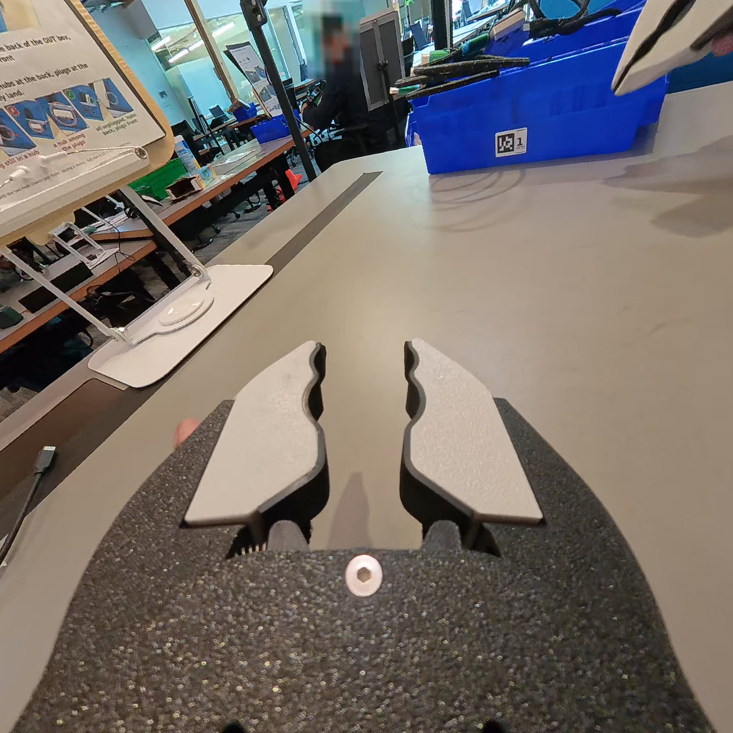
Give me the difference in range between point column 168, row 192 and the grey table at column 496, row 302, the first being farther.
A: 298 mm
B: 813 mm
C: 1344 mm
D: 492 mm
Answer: C
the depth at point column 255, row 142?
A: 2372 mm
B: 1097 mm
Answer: A
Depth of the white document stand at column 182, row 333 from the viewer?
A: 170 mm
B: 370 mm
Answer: B
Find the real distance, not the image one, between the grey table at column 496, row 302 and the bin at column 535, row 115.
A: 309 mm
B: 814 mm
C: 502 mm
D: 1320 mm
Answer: A
